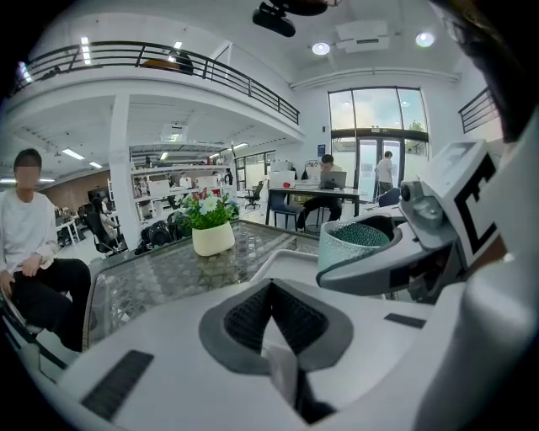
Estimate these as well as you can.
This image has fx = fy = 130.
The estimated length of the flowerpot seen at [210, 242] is 117 mm.
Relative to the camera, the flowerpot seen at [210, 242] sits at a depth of 318 mm.
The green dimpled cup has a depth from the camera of 107 mm.
